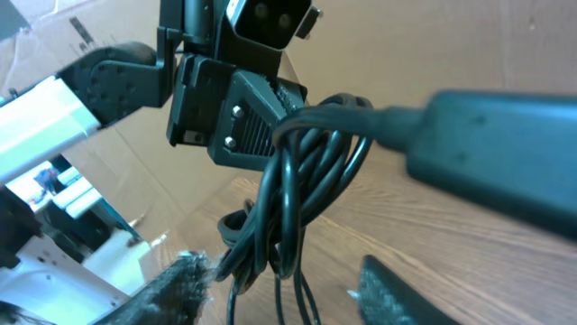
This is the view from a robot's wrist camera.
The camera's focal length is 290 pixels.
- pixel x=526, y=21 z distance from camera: 49.2 centimetres
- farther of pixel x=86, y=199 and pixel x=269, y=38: pixel x=86, y=199
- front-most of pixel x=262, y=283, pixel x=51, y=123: pixel x=51, y=123
